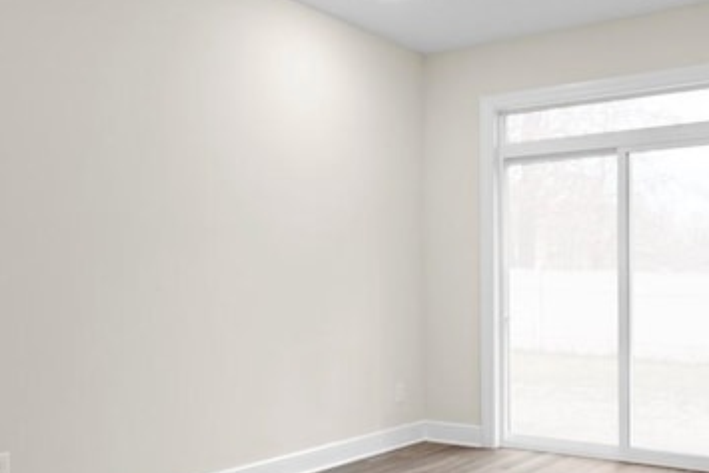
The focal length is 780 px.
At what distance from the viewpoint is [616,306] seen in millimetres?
4720

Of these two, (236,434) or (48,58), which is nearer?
(48,58)

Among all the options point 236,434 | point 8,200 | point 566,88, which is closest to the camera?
point 8,200

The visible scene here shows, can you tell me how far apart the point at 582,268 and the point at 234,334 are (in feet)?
7.37

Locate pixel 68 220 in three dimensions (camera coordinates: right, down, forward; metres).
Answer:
(-1.21, -0.06, 3.47)

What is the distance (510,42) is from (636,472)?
9.43 feet

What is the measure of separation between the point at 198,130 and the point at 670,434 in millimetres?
3192

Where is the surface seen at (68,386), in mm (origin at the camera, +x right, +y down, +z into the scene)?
(-1212, 645, 3425)

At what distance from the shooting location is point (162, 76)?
388 centimetres

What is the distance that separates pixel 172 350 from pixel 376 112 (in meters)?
2.19

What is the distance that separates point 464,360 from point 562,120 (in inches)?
68.9

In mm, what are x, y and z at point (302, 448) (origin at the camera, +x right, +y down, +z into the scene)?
(-297, 1230, 4498)

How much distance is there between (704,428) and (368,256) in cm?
231

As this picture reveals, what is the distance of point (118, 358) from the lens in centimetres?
362

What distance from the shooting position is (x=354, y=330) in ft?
16.2

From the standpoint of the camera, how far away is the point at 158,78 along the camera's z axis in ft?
12.7

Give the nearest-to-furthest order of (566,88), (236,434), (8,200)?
(8,200) → (236,434) → (566,88)

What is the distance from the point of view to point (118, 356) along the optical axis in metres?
3.62

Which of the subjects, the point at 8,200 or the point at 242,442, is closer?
the point at 8,200

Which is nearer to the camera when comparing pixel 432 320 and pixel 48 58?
pixel 48 58

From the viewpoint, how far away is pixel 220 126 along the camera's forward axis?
163 inches

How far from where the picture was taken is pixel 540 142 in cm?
512

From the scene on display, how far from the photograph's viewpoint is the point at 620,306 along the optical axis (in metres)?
4.69
